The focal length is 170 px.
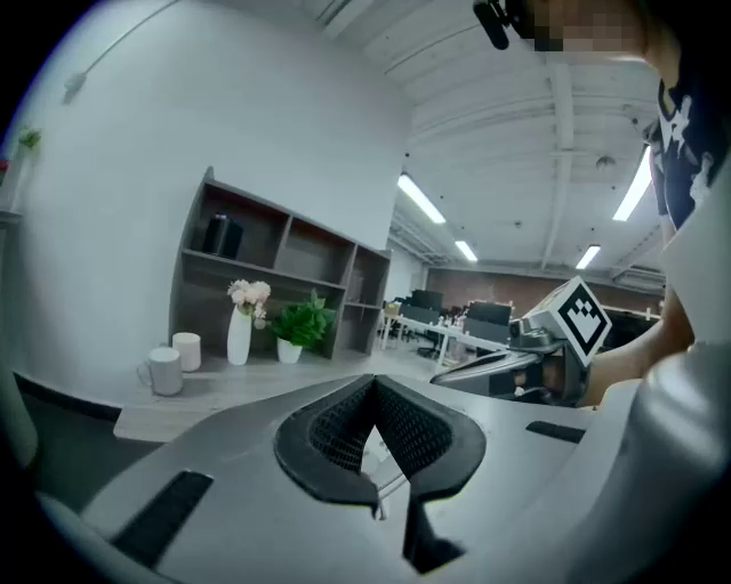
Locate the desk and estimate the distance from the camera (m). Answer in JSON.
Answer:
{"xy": [230, 395], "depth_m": 0.332}

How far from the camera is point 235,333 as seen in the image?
1.548 ft

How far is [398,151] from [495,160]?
1472 mm

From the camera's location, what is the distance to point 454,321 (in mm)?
2698

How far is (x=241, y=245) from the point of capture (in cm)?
53.4

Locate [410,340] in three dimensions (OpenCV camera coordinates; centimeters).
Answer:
(108.0, 127.7, 425.8)

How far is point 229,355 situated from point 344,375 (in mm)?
425

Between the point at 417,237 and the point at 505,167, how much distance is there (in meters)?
2.633

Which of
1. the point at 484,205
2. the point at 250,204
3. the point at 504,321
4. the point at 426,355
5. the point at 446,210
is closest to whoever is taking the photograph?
the point at 250,204

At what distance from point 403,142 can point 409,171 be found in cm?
126.8

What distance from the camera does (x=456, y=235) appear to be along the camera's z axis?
3.650m

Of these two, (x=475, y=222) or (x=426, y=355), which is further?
(x=426, y=355)

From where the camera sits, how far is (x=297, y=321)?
22.18 inches

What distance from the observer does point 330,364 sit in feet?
2.322

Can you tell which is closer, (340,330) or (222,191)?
(222,191)

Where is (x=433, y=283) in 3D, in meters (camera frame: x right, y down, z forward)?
(2.214, -0.255, 5.659)

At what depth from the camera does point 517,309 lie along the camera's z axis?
3817 millimetres

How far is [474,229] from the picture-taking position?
3.252 meters
